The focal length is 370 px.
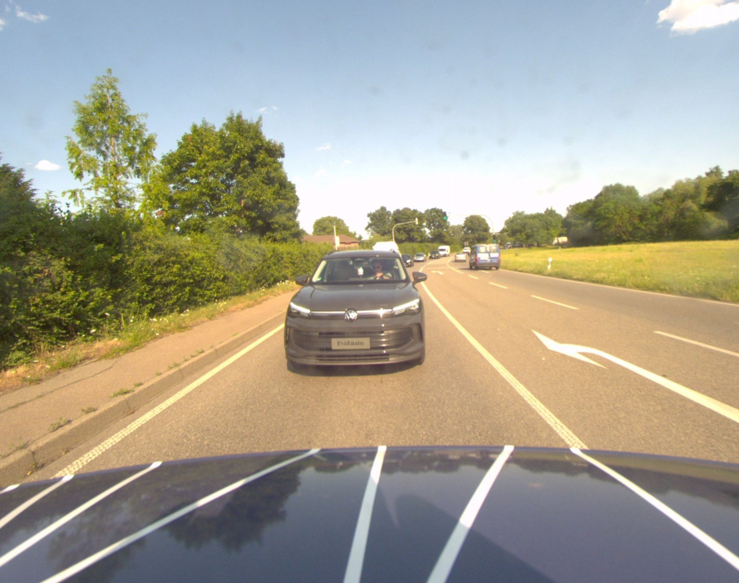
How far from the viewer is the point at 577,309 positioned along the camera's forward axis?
32.3ft

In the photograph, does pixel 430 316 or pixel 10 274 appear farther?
pixel 430 316

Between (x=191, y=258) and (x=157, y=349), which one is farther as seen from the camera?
(x=191, y=258)

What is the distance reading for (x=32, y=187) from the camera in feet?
46.6

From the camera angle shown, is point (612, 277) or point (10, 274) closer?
point (10, 274)

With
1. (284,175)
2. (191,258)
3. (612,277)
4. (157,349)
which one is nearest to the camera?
(157,349)

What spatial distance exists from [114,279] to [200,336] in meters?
1.94

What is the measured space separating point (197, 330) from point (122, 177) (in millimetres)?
9824

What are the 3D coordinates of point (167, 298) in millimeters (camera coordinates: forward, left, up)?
(8727, 4545, -123)

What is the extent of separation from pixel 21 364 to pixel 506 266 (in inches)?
1222

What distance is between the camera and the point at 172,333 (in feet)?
25.2

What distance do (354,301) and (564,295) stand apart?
10606mm

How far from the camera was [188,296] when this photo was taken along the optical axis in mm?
10356

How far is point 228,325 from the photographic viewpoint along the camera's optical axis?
9.05m

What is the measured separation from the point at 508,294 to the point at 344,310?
10620 mm

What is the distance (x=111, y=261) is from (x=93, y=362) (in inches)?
93.2

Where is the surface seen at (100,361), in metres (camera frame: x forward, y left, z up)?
(5.99, 4.08, -1.04)

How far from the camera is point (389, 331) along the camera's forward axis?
4.46 m

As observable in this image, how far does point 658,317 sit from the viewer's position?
828 centimetres

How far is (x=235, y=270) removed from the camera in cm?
1383

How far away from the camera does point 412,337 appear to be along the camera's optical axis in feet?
14.8

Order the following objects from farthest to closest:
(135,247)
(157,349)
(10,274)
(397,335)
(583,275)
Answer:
(583,275) > (135,247) > (157,349) > (10,274) > (397,335)

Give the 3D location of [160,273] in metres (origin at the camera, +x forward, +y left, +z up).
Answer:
(8.64, 4.68, 0.43)
